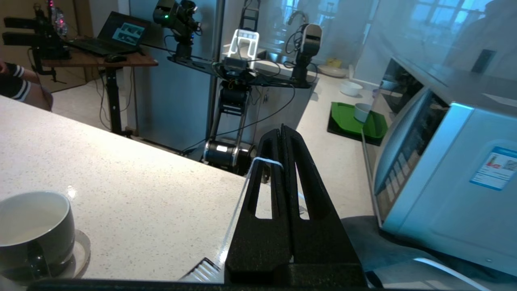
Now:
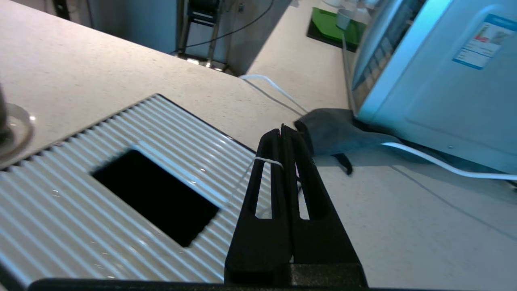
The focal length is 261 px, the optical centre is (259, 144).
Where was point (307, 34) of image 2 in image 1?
[328, 130]
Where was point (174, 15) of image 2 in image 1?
[206, 105]
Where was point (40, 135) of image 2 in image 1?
[95, 261]
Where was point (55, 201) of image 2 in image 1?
out of view
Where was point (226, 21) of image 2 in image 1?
[252, 110]
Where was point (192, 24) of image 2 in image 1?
[222, 114]
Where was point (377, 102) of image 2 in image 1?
[400, 215]
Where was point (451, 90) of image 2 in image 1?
[474, 207]
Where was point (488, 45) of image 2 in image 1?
[502, 170]
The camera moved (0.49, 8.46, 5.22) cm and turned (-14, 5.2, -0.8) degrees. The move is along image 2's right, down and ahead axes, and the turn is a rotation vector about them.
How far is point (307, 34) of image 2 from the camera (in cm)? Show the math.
Same point in image 1: (328, 130)
Lens distortion: small
With the camera's turn undone = (328, 130) rotated by (14, -5.2, 0.8) degrees = (306, 66)
Parallax in y = 66 - 34 = 32 px
Pixels from centre = 66 - 144 = -78 px
Depth = (focal length * move down - pixels from centre * move ahead) / parallax = (261 * 8.46 - (-78) * 5.22) / 32 = (2208.06 - (-407.16)) / 32 = 2615.22 / 32 = 81.7 cm
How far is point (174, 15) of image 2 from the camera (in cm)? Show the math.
Same point in image 1: (206, 105)
Lens distortion: small
With the camera's turn undone = (206, 105) rotated by (14, -5.2, 0.8) degrees = (177, 33)
Parallax in y = 33 - 15 = 18 px
Pixels from centre = 33 - 144 = -111 px
Depth = (focal length * move down - pixels from centre * move ahead) / parallax = (261 * 8.46 - (-111) * 5.22) / 18 = (2208.06 - (-579.42)) / 18 = 2787.48 / 18 = 154.9 cm
